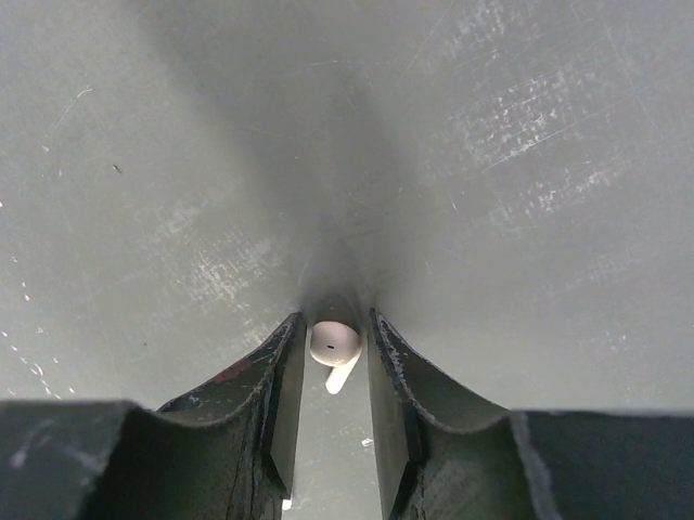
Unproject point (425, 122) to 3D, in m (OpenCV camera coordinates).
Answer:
(0.023, -0.040, 0.121)

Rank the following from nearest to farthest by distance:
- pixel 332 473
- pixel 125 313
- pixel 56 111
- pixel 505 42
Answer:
pixel 505 42 < pixel 56 111 < pixel 125 313 < pixel 332 473

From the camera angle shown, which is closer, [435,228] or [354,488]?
[435,228]

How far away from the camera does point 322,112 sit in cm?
12.3

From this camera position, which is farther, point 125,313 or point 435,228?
point 125,313

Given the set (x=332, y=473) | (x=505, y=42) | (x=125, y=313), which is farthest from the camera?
(x=332, y=473)

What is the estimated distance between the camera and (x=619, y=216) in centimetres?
12.6

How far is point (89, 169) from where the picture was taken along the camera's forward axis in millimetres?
138

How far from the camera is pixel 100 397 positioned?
180mm

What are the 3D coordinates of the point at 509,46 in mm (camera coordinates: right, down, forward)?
(43, -58, 111)

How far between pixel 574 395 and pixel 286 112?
0.141 meters

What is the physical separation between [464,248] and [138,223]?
11.0 centimetres

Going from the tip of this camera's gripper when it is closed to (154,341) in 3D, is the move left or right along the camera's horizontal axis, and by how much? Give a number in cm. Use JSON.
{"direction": "left", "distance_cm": 7.1}

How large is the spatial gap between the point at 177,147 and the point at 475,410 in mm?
114

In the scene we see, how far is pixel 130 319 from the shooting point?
0.161m

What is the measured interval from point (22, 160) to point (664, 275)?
0.211 m

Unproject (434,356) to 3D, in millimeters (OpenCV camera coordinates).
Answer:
(32, 34, 154)

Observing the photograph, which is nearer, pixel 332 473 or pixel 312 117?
pixel 312 117

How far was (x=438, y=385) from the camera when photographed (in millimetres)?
85

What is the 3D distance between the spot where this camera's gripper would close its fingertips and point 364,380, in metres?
0.030

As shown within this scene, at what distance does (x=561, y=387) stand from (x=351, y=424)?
81 mm

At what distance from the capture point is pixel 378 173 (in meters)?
0.129

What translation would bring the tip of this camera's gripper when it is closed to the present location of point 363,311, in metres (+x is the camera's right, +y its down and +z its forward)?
(0.010, -0.003, 0.000)

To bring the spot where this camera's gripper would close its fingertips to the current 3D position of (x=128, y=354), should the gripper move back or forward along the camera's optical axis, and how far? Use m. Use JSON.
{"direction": "forward", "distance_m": 0.020}

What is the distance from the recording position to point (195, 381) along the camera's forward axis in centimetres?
17.1

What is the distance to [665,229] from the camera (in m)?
0.126
